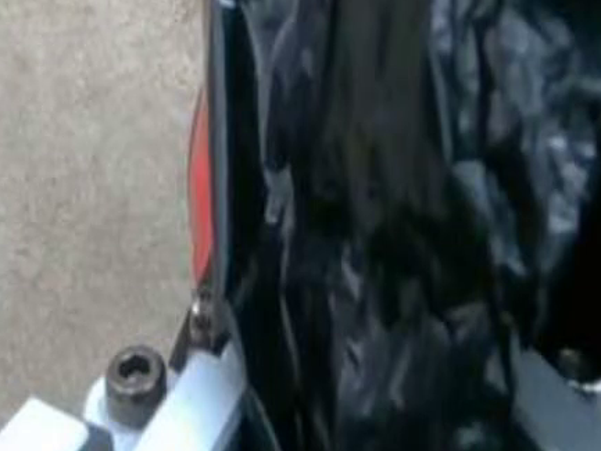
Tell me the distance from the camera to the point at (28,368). The camera is 40.3 cm from the point at (28,368).
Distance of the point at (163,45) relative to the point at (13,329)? The distance is about 21.0 cm.
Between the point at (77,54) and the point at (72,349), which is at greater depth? My answer is the point at (77,54).
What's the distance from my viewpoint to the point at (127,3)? Maybe 52.9 cm.
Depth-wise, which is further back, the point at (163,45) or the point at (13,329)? I'd go with the point at (163,45).
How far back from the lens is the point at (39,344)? It's 41.1 cm away.
